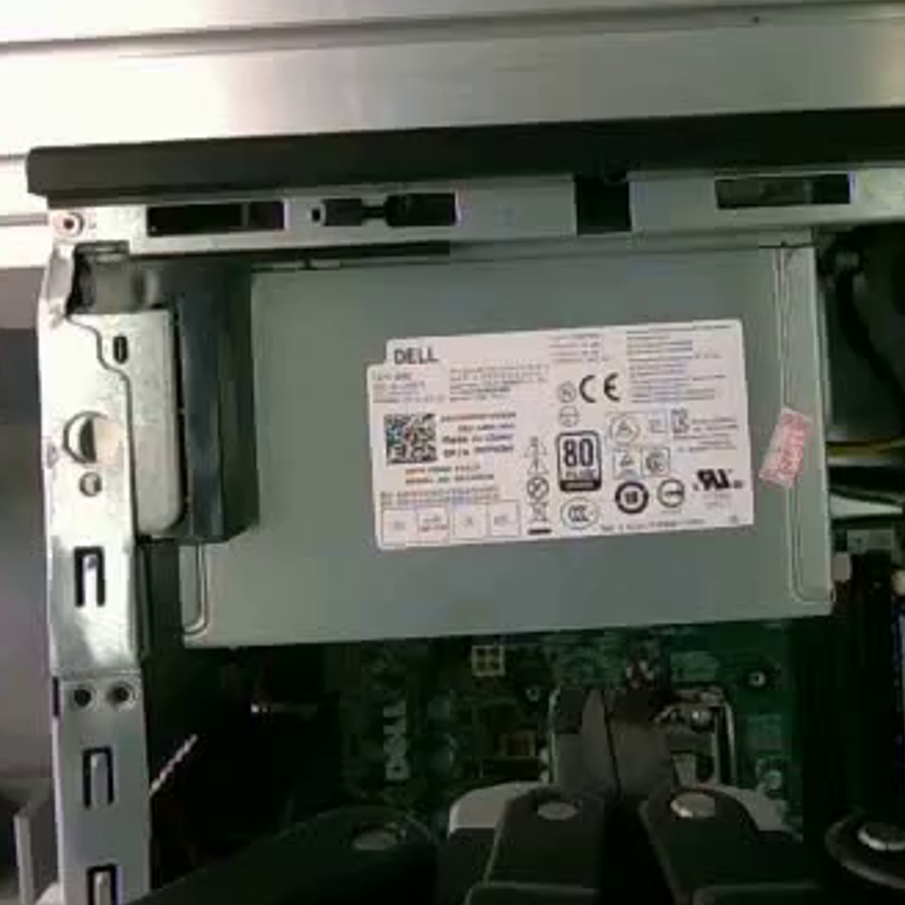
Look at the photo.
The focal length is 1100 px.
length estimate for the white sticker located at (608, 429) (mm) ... 77
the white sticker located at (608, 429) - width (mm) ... 42
